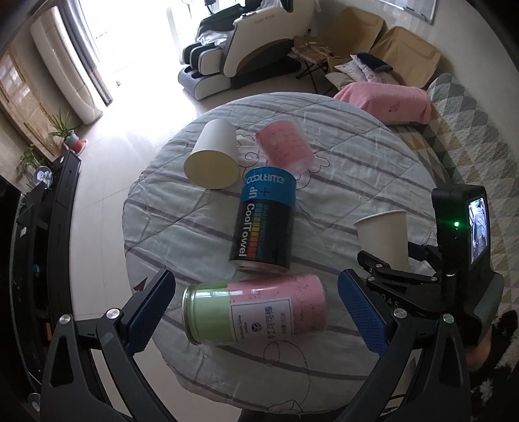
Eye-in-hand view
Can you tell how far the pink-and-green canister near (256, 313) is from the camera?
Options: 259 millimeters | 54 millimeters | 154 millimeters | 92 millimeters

154 millimeters

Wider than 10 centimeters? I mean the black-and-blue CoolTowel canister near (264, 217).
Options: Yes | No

No

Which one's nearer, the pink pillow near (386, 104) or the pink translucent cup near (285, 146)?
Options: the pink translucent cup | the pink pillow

the pink translucent cup

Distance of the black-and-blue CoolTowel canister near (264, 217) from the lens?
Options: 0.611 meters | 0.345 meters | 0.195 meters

0.195 meters

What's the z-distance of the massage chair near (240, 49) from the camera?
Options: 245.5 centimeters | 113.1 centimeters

113.1 centimeters

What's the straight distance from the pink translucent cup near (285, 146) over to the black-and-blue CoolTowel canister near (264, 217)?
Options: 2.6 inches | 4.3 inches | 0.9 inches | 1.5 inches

4.3 inches

